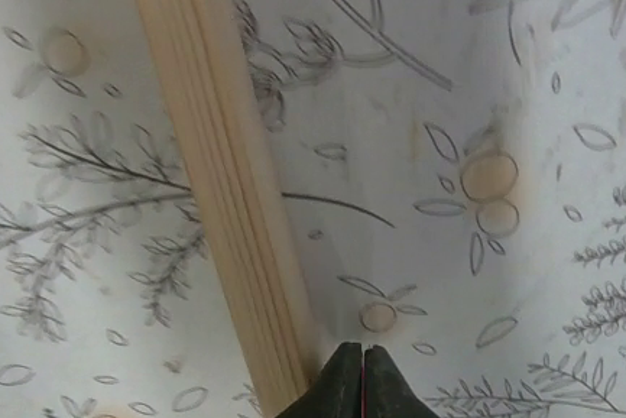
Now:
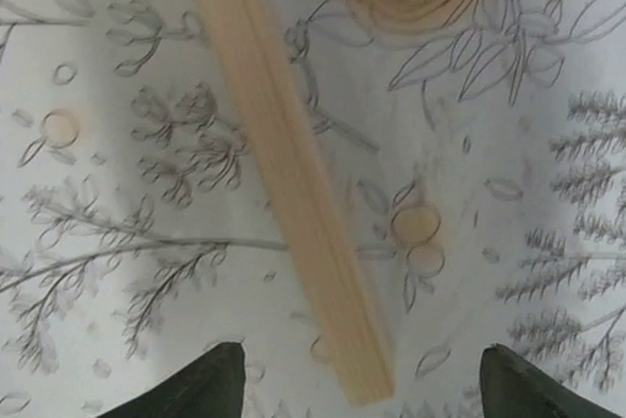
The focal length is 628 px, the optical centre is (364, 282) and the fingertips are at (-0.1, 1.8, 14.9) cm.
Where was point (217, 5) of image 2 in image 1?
out of view
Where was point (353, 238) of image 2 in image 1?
[416, 191]
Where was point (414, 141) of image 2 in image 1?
[495, 76]
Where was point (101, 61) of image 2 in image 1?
out of view
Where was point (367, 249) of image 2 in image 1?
[432, 204]
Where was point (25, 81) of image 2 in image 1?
out of view
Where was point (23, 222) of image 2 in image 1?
[22, 165]
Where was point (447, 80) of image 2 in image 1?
[540, 2]
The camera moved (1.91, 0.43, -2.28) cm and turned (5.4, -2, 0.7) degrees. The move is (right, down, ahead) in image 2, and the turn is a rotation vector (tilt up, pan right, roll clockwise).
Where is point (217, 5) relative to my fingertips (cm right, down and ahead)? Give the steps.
Match in image 1: out of view, so can't triangulate
Depth by eye ≈ 14.2 cm
Right of the camera = (x - centre x) · depth / focal length = (217 - 364) · 14.2 / 628 = -3.3 cm
Down from the camera = (y - centre y) · depth / focal length = (5 - 282) · 14.2 / 628 = -6.3 cm
From the fingertips = (right, down, depth) - fingertips = (-3.3, -6.3, 14.2) - (-0.1, 1.8, 14.9) = (-3.2, -8.1, -0.7) cm
Is that point where the fingertips would close? no
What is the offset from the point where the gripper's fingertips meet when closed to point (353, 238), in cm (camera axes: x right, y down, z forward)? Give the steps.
Match in image 1: (416, 191)
Lens distortion: small
With the camera's turn undone = (416, 191) rotated by (-5.4, 2, -0.7) degrees = (437, 250)
Parallax in x = 437 - 353 = 84 px
Pixels from centre = 437 - 364 = 73 px
Depth = (focal length · move right - pixels from centre · move ahead) / parallax = (628 · 1.91 - 73 · (-2.28)) / 84 = (1199.48 - (-166.44)) / 84 = 1365.92 / 84 = 16.3 cm
Right of the camera = (x - centre x) · depth / focal length = (353 - 364) · 16.3 / 628 = -0.3 cm
Down from the camera = (y - centre y) · depth / focal length = (238 - 282) · 16.3 / 628 = -1.1 cm
From the fingertips = (right, down, depth) - fingertips = (-0.3, -1.1, 16.3) - (-0.1, 1.8, 14.9) = (-0.2, -2.9, 1.4) cm
Is that point where the fingertips would close? no
